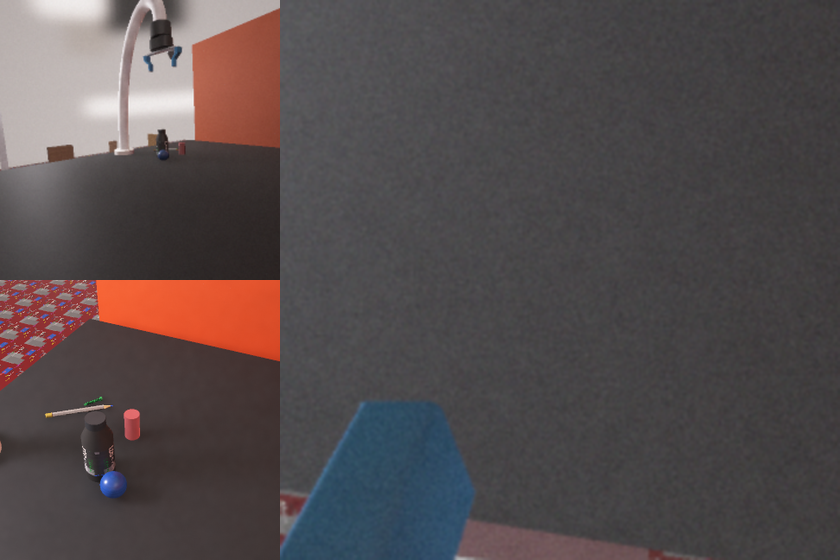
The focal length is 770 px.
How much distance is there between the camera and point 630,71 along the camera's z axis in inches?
16.51

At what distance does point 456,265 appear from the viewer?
53.1 centimetres

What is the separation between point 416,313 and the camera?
1.858ft

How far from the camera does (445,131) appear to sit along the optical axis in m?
0.468

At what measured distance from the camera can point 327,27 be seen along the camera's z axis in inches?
17.43

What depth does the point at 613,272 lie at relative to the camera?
509mm

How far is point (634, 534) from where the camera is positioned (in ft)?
2.326

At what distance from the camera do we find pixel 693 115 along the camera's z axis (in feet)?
1.400
